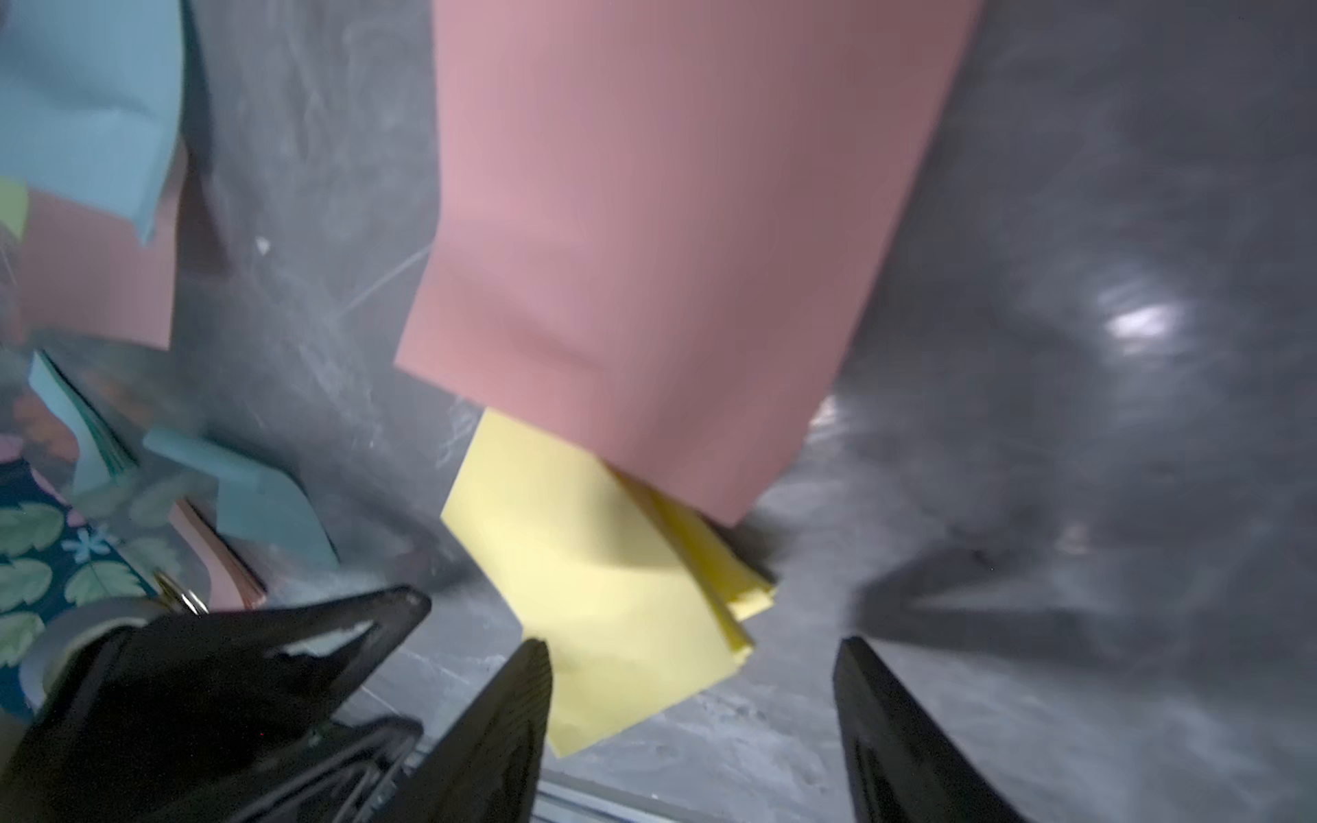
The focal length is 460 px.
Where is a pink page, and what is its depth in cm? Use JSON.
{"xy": [679, 149], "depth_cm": 6.9}
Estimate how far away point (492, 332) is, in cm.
9.3
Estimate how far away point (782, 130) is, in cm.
6.3
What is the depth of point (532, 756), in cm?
8.6
